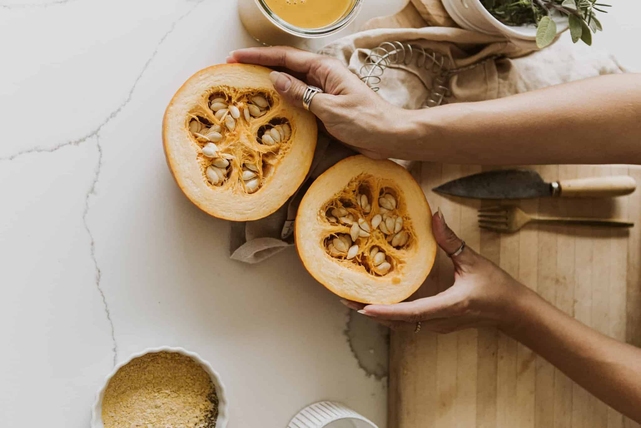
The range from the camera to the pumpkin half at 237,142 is 86.3 cm.
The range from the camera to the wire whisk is 94.3 cm.
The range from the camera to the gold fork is 96.3 cm.
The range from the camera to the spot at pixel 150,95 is 91.0 cm.
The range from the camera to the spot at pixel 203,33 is 92.8 cm.
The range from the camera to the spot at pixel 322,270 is 85.9 cm.
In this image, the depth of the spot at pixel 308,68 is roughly 87.1 cm.
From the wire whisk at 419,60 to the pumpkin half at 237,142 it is 24.5 cm.
